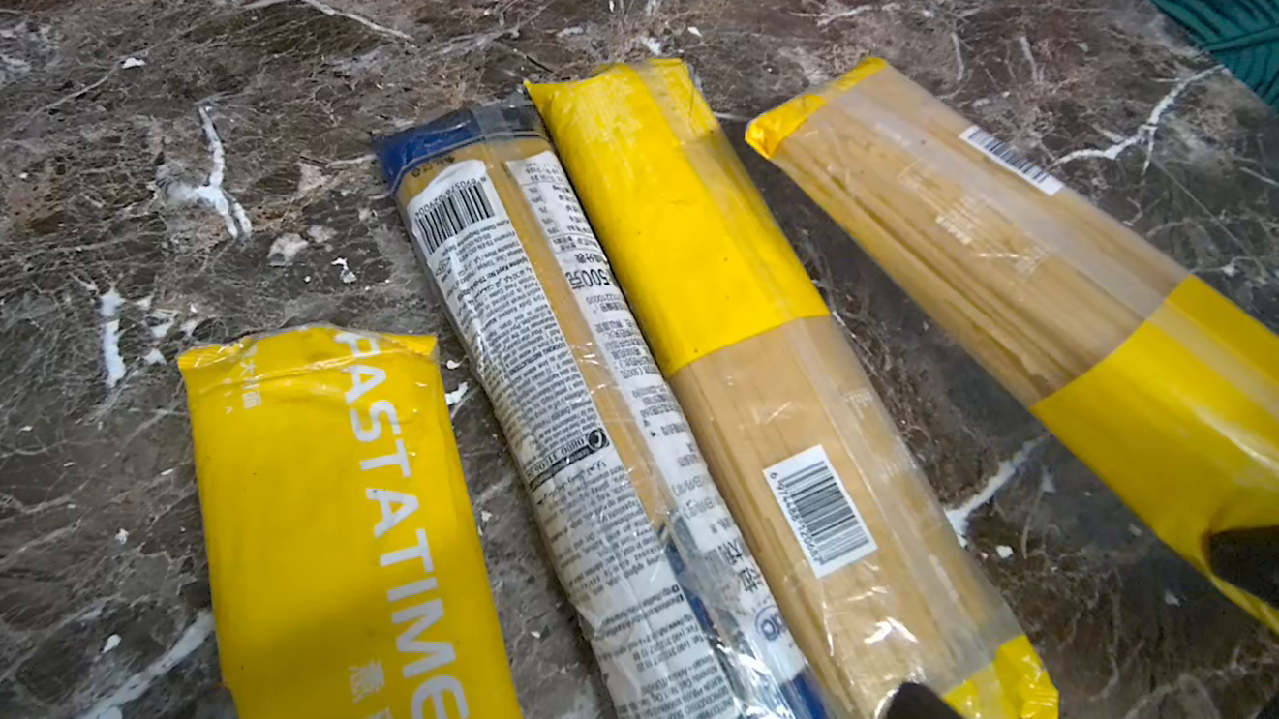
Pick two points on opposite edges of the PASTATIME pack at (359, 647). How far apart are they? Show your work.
Actual size: about 8.2 cm
Edges: (220, 666), (500, 629)
Size in the image = sqrt((500 - 220)^2 + (666 - 629)^2) = 282 px
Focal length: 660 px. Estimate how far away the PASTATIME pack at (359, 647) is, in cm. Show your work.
Distance from the camera = focal length * actual size / size in the image = 660 * 8.2 / 282 = 19.2 cm
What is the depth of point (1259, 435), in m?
0.199
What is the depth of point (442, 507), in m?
0.218
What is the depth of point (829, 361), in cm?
26.0
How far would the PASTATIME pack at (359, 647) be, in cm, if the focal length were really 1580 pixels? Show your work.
Distance from the camera = focal length * actual size / size in the image = 1580 * 8.2 / 282 = 45.9 cm
